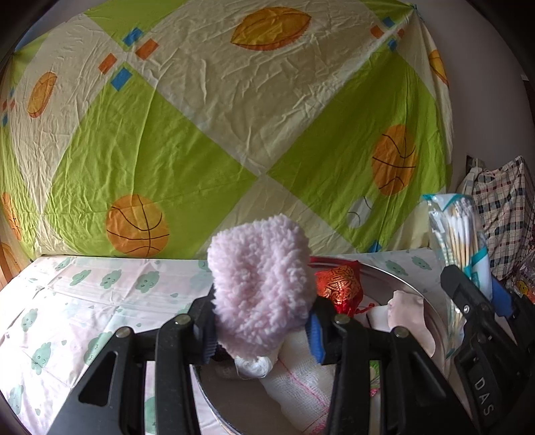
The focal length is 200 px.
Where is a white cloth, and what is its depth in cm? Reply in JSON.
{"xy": [298, 381], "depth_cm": 13.8}
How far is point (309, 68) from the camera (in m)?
0.272
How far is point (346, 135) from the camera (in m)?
0.343
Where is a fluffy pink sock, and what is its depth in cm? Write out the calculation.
Pixel: (262, 284)
Edges: (215, 293), (314, 279)
Apparent span = sqrt((314 - 215)^2 + (293 - 279)^2) = 100 px
Physical span ≈ 4.8 cm
Distance from the camera = focal length * physical span / apparent span = 200 * 4.8 / 100 = 9.6 cm
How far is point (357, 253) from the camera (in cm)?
43.9
